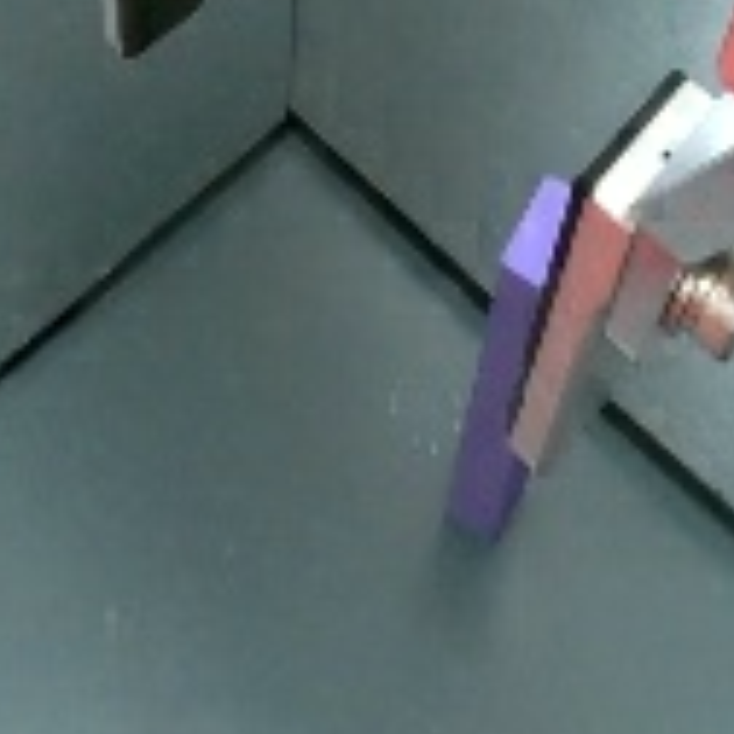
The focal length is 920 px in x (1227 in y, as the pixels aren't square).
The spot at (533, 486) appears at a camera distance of 14in.
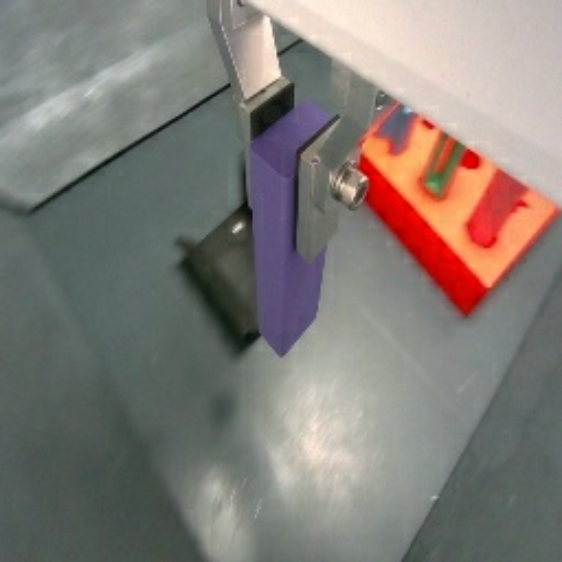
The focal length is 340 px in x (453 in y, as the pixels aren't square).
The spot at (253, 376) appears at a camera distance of 14in.
